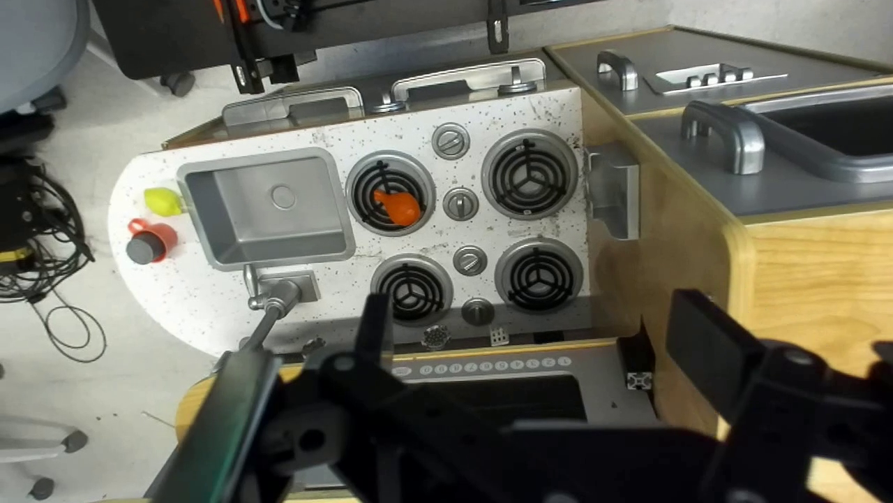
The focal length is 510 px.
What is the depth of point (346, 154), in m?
0.72
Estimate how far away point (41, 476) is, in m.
2.02
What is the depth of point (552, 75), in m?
0.77
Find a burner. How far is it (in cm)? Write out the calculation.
Location: (528, 175)
Edges: (482, 169), (576, 180)
Size in pixels = √((576 - 482)² + (180 - 169)²) = 95 px
Physical size ≈ 12.9 cm
Distance = focal length · physical size / size in pixels = 510 · 12.9 / 95 = 69.3 cm
